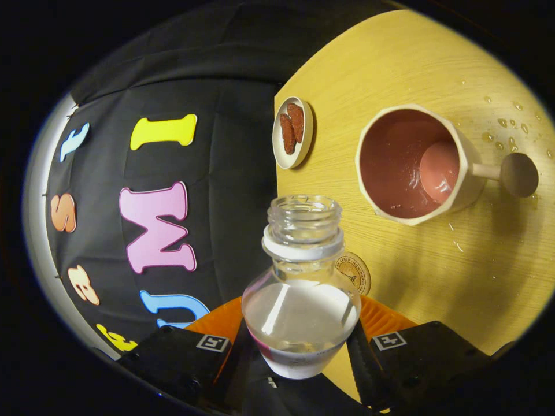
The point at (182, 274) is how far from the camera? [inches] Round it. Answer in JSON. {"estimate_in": 24}
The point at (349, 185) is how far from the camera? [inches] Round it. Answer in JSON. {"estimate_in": 11}
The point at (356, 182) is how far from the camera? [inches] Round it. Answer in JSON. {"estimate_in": 10}
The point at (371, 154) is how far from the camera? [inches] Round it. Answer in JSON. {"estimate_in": 5}
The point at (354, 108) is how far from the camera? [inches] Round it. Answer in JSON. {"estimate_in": 9}
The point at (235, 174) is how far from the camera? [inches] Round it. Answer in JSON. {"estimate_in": 27}
